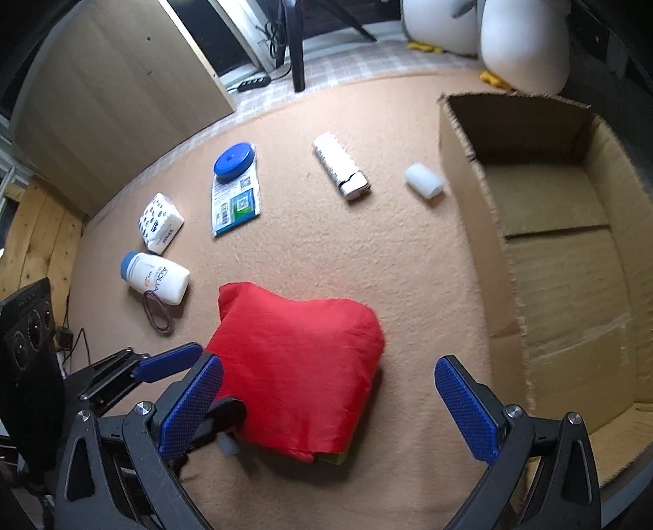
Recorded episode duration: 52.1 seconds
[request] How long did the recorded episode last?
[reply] The recorded episode lasted 52.1 seconds.
[request] What distance separates point x=447, y=362 from the red fabric pouch at x=298, y=367? (in m) Round it. Digits only.
[reply] 0.08
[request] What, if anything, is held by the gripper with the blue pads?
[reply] The gripper isn't holding anything between its open jaws.
[request] Ranking the red fabric pouch at x=298, y=367 and point x=508, y=257 by distance from the camera, which comes out farther?
[reply] red fabric pouch at x=298, y=367
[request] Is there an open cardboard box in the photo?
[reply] Yes, an open cardboard box stands on the right side.
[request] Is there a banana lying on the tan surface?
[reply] No, there isn't.
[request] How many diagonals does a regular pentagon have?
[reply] A regular pentagon has five diagonals.
